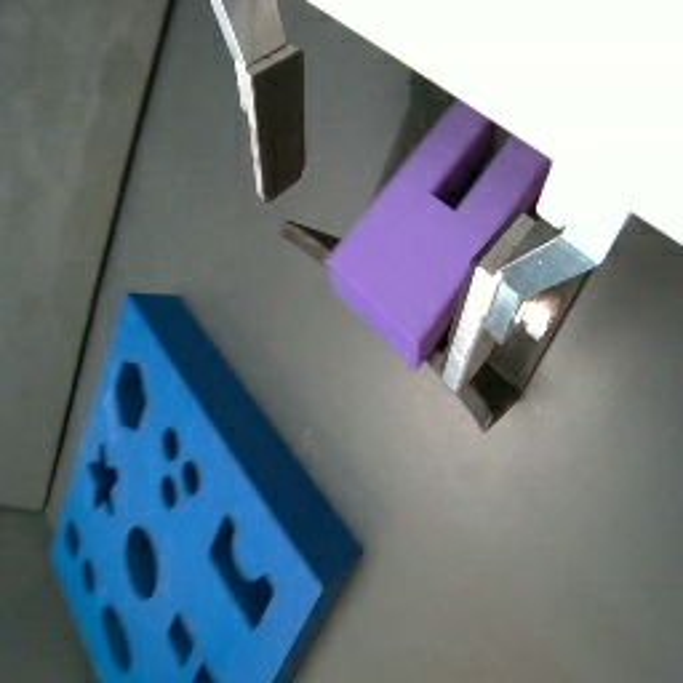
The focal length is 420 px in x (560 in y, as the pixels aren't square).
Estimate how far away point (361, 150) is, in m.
0.270
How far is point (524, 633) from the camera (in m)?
0.222
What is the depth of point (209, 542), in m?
0.279
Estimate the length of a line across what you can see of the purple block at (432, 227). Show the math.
True span ~ 10.4 cm
Opposite edges: (366, 325), (490, 145)
Span in pixels = sqrt((490 - 366)**2 + (325 - 145)**2) = 219 px
